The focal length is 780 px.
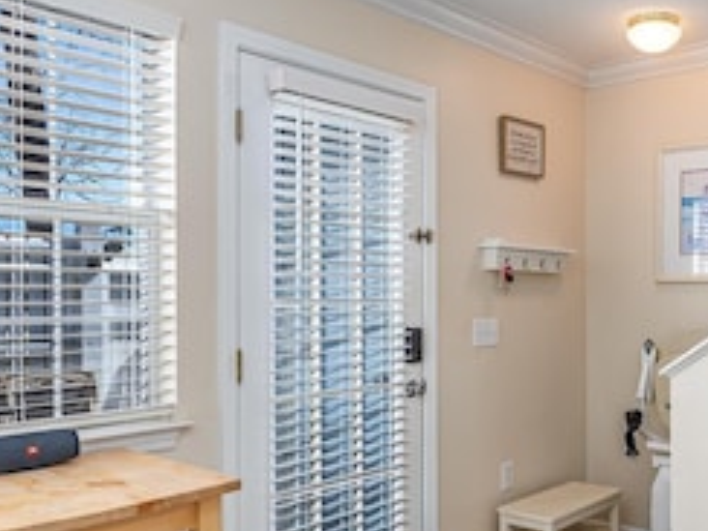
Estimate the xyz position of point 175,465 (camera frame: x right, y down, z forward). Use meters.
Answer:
(-0.42, 0.51, 2.11)

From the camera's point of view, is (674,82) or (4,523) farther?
(674,82)

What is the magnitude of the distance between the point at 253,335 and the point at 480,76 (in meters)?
1.60

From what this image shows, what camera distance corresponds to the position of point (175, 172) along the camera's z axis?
100 inches

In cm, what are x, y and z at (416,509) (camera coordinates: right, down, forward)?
(27, 100, 316)

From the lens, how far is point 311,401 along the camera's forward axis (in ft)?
9.39

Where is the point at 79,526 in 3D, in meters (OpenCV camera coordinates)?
(-0.52, 0.53, 1.70)

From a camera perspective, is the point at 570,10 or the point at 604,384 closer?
the point at 570,10

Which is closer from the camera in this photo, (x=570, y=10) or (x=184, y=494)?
(x=184, y=494)

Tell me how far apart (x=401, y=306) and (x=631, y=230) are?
1446 millimetres

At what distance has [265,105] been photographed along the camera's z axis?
2763mm

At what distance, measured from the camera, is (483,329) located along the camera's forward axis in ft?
11.3

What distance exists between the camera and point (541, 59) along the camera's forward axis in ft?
12.4

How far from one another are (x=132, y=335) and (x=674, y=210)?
2554 millimetres

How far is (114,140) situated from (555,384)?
2.33 meters

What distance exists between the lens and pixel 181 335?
2.55 meters

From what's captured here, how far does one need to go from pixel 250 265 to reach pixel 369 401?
73 centimetres

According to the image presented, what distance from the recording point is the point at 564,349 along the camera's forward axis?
3851 mm

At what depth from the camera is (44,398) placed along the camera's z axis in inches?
91.3

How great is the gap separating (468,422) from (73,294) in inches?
66.9

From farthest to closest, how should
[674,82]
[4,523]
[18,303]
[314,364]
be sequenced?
[674,82] > [314,364] > [18,303] > [4,523]

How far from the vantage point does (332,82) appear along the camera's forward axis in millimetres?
2931

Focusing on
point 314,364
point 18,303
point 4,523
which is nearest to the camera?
point 4,523
